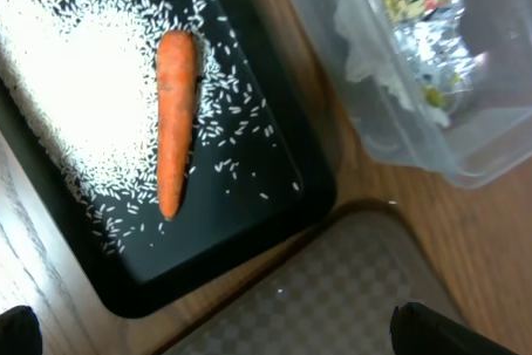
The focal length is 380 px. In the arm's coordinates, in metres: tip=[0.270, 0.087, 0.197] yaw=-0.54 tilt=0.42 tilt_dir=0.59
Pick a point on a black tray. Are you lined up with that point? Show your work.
Black tray: pixel (223, 248)
Going straight down, the gripper lands at: (163, 213)
Offset right in the picture ≈ 0.047 m
Offset up in the picture ≈ -0.029 m
Picture right, in the arm's axes = (cos(yaw), sin(yaw)) = (cos(-0.54), sin(-0.54)) = (0.858, -0.514)
Picture up, in the arm's axes = (-sin(yaw), cos(yaw)) = (0.514, 0.858)
Move = offset right * picture right + offset up * picture up = 0.047 * (0.858, -0.514) + (-0.029) * (0.514, 0.858) = (0.025, -0.049) m
New position = tip + move = (0.270, 0.087) + (0.025, -0.049) = (0.295, 0.038) m
Distance to move = sqrt(0.025^2 + (-0.049)^2) = 0.055 m
Lined up (within 0.02 m)? 0.055 >= 0.02, so no
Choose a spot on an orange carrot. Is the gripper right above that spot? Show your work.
Orange carrot: pixel (174, 118)
Going straight down, the gripper lands at: (163, 213)
Offset right in the picture ≈ 0.006 m
Offset up in the picture ≈ 0.070 m
Picture right, in the arm's axes = (cos(yaw), sin(yaw)) = (cos(-0.54), sin(-0.54)) = (0.858, -0.514)
Picture up, in the arm's axes = (-sin(yaw), cos(yaw)) = (0.514, 0.858)
Move = offset right * picture right + offset up * picture up = 0.006 * (0.858, -0.514) + 0.070 * (0.514, 0.858) = (0.041, 0.057) m
New position = tip + move = (0.270, 0.087) + (0.041, 0.057) = (0.311, 0.144) m
Distance to move = sqrt(0.041^2 + 0.057^2) = 0.070 m
Lined up (within 0.02 m)? 0.070 >= 0.02, so no
